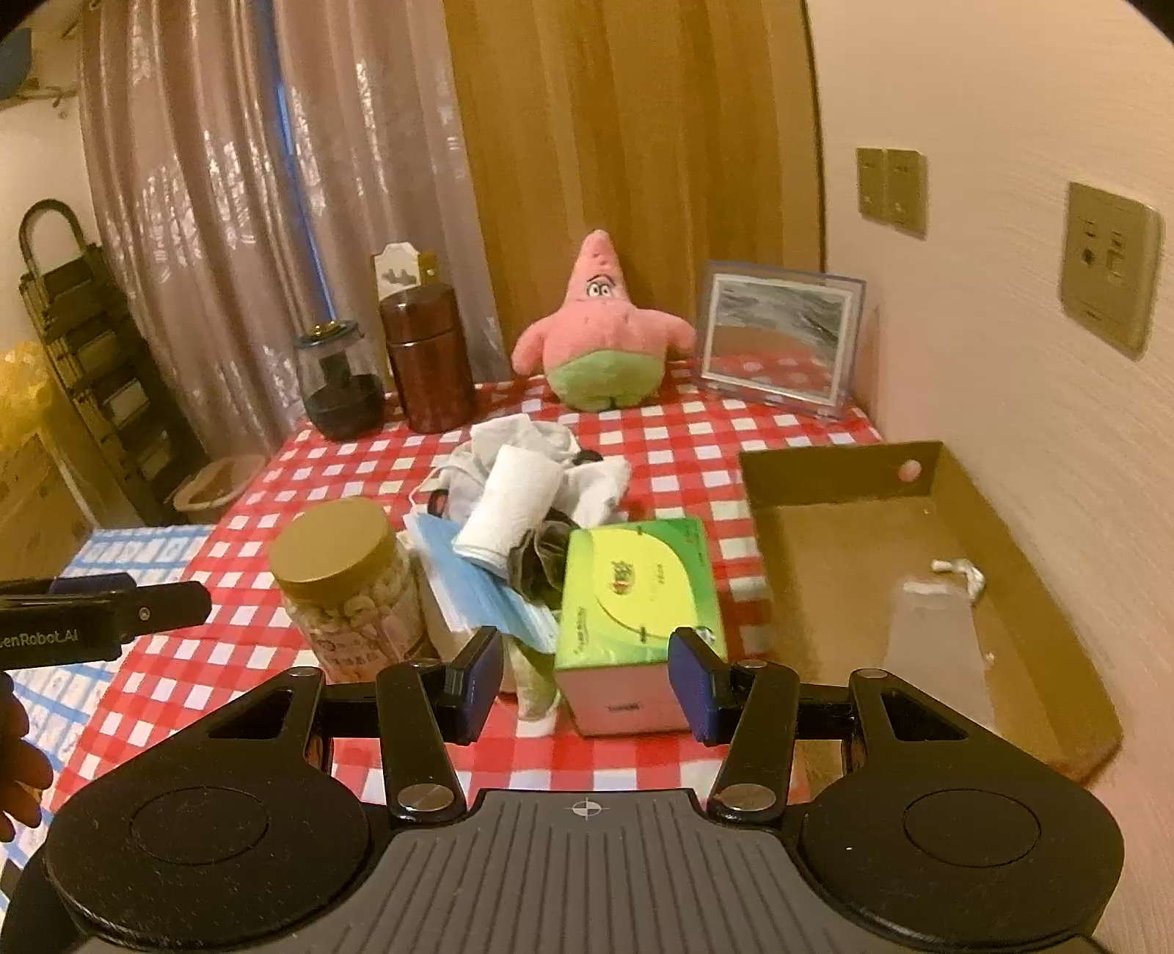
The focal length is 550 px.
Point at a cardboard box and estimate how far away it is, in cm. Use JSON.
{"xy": [637, 581], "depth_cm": 34.0}
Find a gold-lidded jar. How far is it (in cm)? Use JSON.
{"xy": [340, 568], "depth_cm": 32.0}
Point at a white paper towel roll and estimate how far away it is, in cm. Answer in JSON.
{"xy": [523, 481], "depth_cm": 45.2}
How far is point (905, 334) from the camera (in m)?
0.504
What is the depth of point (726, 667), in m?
0.108
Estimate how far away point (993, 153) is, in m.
0.263
